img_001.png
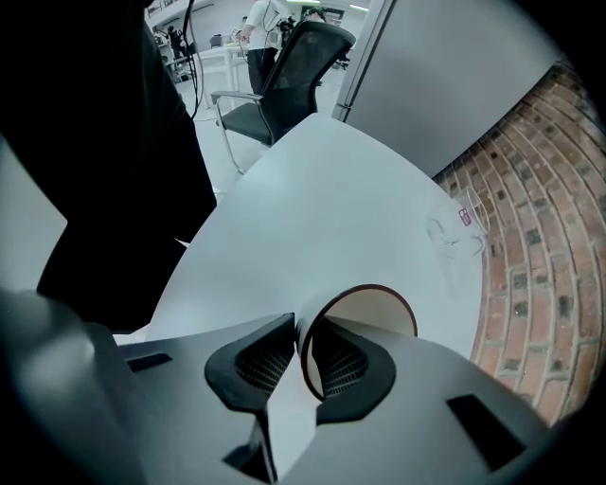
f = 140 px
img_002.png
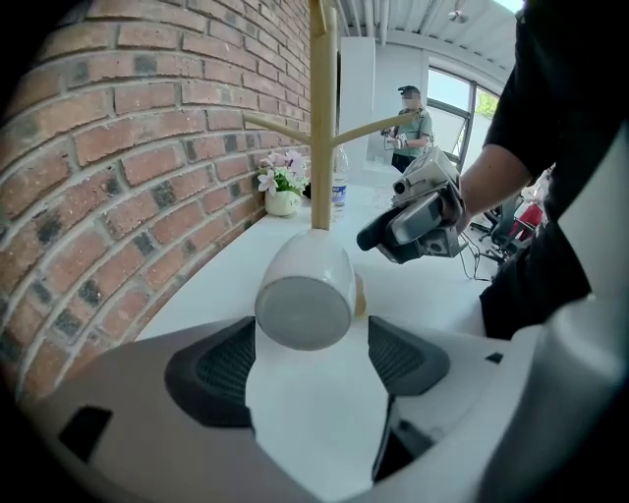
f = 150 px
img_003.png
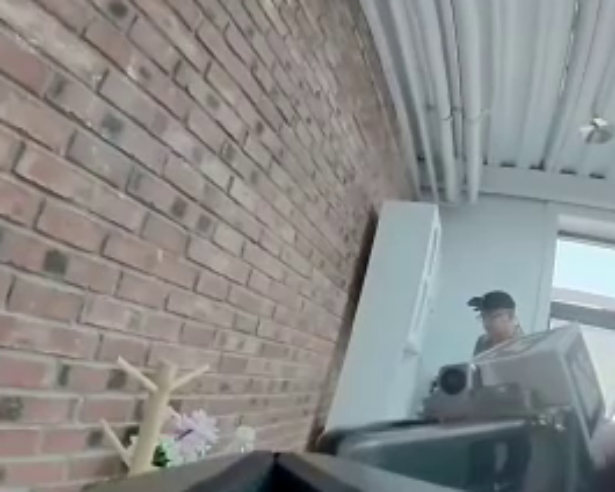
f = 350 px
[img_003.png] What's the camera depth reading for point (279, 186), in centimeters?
100.1cm

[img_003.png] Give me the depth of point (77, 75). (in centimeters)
45.0cm

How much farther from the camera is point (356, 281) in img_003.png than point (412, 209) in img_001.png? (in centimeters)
150.3cm

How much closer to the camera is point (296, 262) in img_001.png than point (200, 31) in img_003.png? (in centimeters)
48.9cm

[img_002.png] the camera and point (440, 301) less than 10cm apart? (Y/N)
N

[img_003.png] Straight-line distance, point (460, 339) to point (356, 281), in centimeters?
128.9cm

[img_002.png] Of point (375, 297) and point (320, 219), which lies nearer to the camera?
point (320, 219)

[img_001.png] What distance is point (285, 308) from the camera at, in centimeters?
15.4cm

